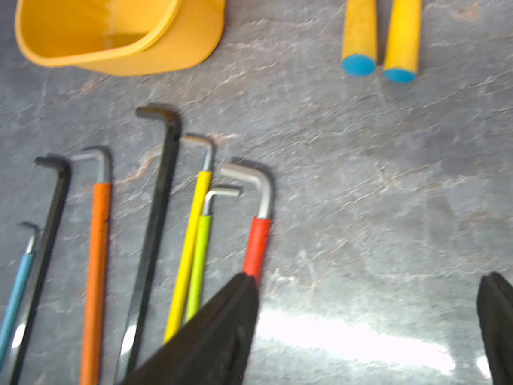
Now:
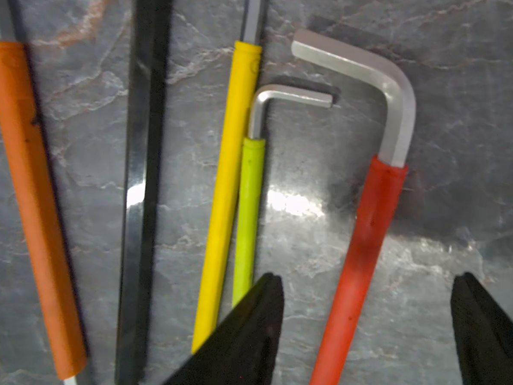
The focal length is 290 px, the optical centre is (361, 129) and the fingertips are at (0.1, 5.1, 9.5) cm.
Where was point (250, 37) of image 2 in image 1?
[205, 168]
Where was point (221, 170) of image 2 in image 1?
[188, 233]
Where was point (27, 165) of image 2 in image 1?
[98, 244]
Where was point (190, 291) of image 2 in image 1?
[166, 314]
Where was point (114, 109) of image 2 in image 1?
[144, 210]
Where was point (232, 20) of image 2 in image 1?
[200, 162]
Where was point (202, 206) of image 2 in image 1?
[178, 257]
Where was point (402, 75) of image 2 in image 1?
[264, 177]
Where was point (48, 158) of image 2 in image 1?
[108, 241]
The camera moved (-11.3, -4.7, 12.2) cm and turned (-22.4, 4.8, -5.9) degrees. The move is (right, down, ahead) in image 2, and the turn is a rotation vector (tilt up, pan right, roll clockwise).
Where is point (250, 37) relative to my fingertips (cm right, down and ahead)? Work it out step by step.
In image 1: (205, 168)
Lens distortion: small
Corrected for the turn = (205, 168) rotated by (22.4, -4.8, 5.9) degrees = (168, 32)
Disparity in x = 168 - 250 = -82 px
Pixels from centre = 168 - 361 = -193 px
Depth = (focal length * move right - pixels from centre * move ahead) / disparity = (290 * (-11.3) - (-193) * 12.2) / (-82) = (-3277 - (-2354.6)) / (-82) = -922.4 / (-82) = 11.2 cm
Right of the camera ~ -4.3 cm
Down from the camera ~ -3.4 cm
Offset = (right, down, depth) - fingertips = (-4.3, -3.4, 11.2) - (0.1, 5.1, 9.5) = (-4.4, -8.5, 1.7) cm
Is that point where the fingertips would close? no
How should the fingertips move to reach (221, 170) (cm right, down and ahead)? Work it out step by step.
In image 1: (188, 233)
Lens distortion: small, but non-square pixels can throw off triangulation
Estimated depth ~ 12.0 cm
Right of the camera = (x - centre x) * depth / focal length = (221 - 361) * 12.0 / 290 = -5.8 cm
Down from the camera = (y - centre y) * depth / focal length = (170 - 129) * 12.0 / 290 = 1.7 cm
Offset = (right, down, depth) - fingertips = (-5.8, 1.7, 12.0) - (0.1, 5.1, 9.5) = (-5.9, -3.4, 2.5) cm
Is that point where the fingertips would close? no
